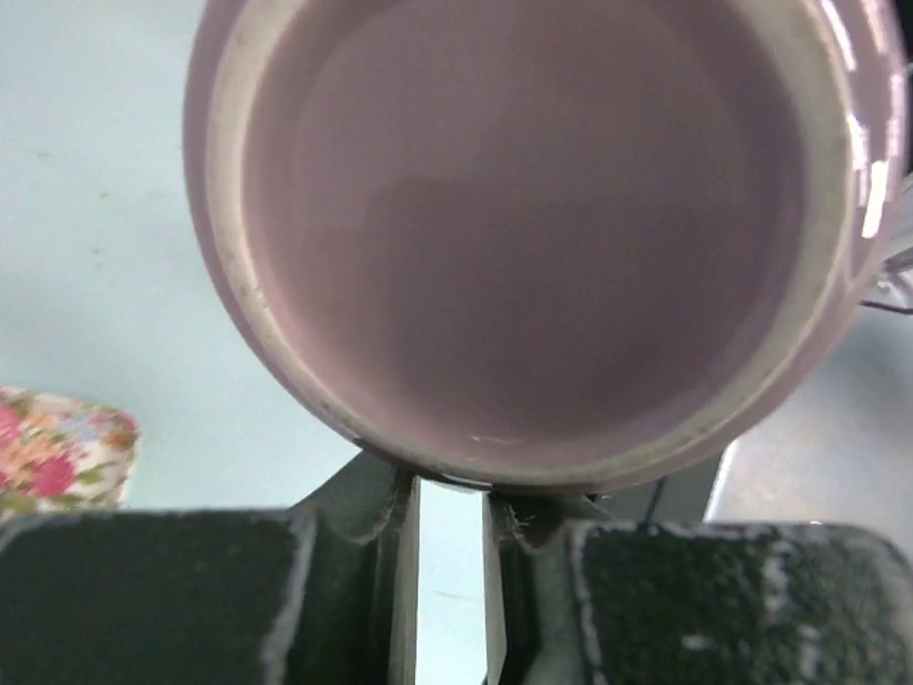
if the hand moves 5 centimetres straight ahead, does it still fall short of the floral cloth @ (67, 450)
yes
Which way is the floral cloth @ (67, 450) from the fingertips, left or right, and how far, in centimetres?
25.9 centimetres left
